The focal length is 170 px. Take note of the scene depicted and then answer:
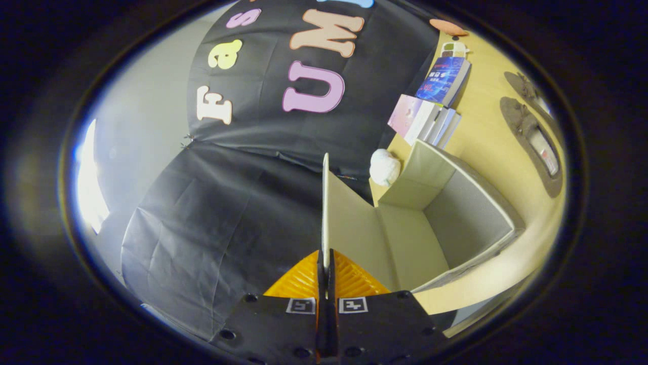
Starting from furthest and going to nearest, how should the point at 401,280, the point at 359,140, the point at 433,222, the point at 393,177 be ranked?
1. the point at 359,140
2. the point at 393,177
3. the point at 433,222
4. the point at 401,280

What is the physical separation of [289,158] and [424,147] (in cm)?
78.0

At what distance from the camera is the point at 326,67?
1.878ft

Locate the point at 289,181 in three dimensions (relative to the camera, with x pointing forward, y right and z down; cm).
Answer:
(84.1, -19.9, -4.7)

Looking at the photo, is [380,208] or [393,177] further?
[393,177]

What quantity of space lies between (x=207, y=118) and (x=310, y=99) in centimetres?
66.4

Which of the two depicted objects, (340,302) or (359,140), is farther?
(359,140)

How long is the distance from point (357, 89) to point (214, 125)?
2.835 feet

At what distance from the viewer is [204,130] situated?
798 millimetres

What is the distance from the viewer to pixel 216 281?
0.425 metres

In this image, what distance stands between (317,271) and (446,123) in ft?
1.624

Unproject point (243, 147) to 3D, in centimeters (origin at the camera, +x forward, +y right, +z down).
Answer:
(88.7, -51.2, -29.1)

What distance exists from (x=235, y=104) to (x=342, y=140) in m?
0.667

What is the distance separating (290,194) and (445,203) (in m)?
0.648

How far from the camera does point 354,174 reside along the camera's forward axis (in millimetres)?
1054

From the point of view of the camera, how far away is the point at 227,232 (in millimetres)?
561

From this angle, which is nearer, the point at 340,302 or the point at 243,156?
the point at 340,302

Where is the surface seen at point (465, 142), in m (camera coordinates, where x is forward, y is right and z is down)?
(0.303, 0.357, -0.140)

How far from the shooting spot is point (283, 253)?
58.9 cm

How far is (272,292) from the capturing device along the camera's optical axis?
76 mm

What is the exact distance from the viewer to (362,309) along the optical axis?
0.181 feet

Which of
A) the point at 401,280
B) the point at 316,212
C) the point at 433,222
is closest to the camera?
the point at 401,280

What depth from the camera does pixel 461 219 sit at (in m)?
0.269
